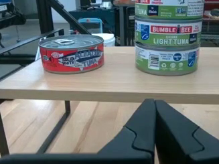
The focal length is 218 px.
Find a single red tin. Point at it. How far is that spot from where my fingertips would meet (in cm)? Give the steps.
Where the fingertips would meet: pixel (156, 107), depth ≈ 10.9 cm
Single red tin: pixel (71, 52), depth ≈ 25.8 cm
Ahead = object depth - fingertip depth = 25.8 - 10.9 = 14.9 cm
Right of the fingertips ≈ -8.6 cm
Down from the fingertips ≈ -4.0 cm
Distance = √(ahead² + right² + down²) = √(14.9² + (-8.6)² + (-4.0)²) = 17.7 cm
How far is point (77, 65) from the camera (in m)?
0.265
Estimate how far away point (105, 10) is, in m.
2.722
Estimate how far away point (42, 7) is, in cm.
70.3
